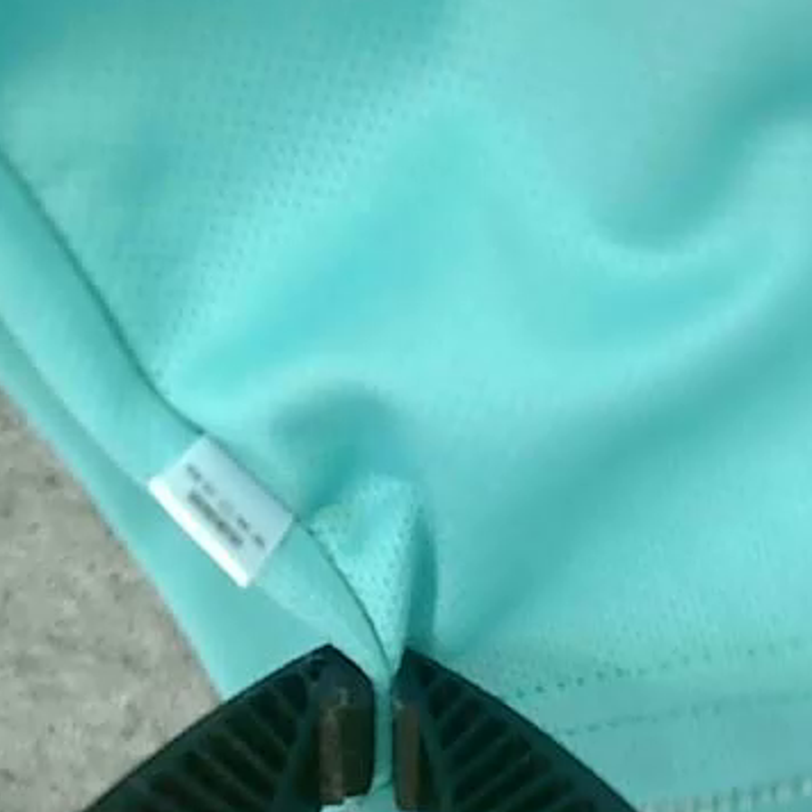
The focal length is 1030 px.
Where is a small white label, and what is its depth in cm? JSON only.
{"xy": [224, 512], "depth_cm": 14.1}
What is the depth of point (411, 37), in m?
0.114
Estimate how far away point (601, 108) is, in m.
0.115
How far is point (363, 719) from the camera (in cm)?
12.2
